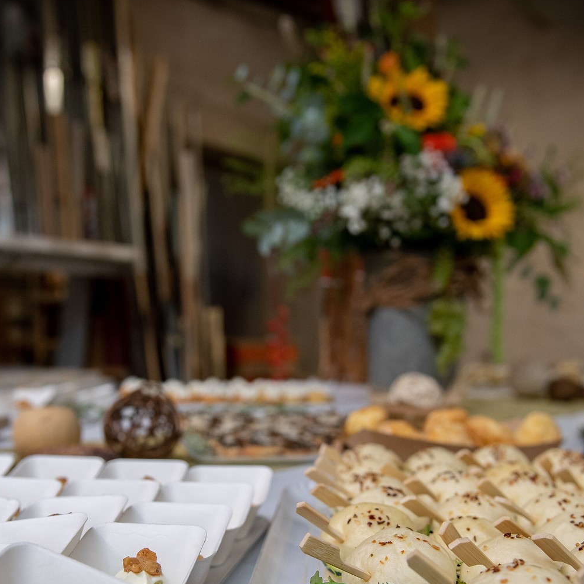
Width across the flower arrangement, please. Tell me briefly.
35.0 cm or so.
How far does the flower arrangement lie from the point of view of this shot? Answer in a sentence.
The camera is 98.4 cm from the flower arrangement.
